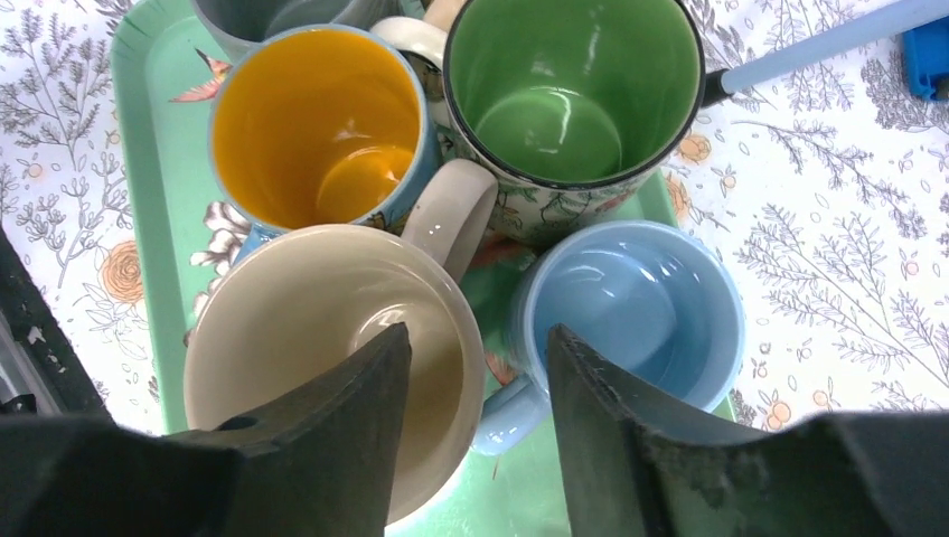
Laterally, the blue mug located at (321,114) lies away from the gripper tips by 7.5 centimeters to the left.
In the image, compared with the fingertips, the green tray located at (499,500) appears lower.
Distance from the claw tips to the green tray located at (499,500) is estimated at 16.3 centimeters.
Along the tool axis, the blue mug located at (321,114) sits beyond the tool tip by 12.5 centimeters.
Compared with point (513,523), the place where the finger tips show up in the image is higher.
